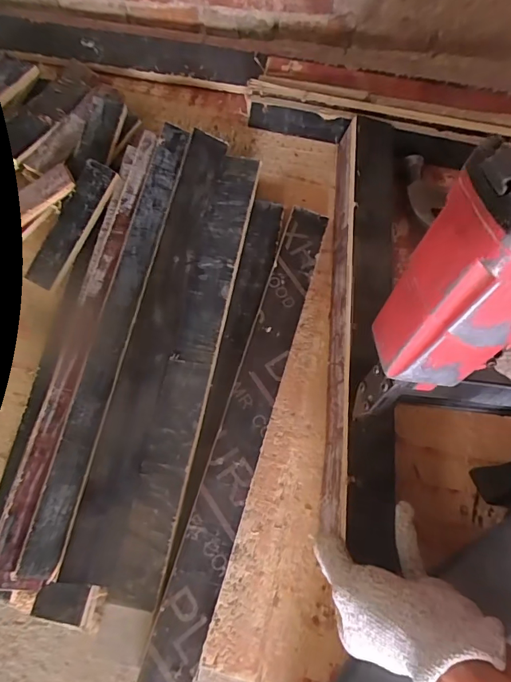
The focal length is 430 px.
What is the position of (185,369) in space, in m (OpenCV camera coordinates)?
(-0.072, 0.030, 0.442)

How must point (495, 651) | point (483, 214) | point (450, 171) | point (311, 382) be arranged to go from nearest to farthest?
point (483, 214) < point (495, 651) < point (311, 382) < point (450, 171)

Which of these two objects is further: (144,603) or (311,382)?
(311,382)

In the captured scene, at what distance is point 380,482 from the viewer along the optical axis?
1.292 feet

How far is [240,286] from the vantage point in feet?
1.61

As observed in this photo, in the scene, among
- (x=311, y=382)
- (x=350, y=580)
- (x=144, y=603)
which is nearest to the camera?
(x=350, y=580)

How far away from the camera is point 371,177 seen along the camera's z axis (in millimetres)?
501

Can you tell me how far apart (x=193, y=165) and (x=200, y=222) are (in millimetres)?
71

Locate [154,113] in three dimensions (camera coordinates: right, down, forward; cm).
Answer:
(-14.3, -32.1, 60.5)

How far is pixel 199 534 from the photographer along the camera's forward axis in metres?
0.40

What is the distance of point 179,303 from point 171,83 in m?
0.37

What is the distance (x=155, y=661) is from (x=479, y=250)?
0.40 metres

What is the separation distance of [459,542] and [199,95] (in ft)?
2.13

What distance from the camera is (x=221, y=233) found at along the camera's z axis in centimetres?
50.6

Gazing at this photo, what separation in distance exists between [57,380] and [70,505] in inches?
4.59

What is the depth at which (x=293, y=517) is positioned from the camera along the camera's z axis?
1.409 feet

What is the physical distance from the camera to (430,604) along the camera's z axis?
284 millimetres

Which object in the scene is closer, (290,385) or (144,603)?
(144,603)

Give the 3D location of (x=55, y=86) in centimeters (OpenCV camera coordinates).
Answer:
(-26.3, -33.4, 56.3)

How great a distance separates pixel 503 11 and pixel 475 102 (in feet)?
0.48

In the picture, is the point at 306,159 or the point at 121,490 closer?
the point at 121,490

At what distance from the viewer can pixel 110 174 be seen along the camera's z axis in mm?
511

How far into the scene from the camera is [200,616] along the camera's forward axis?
38.0 centimetres
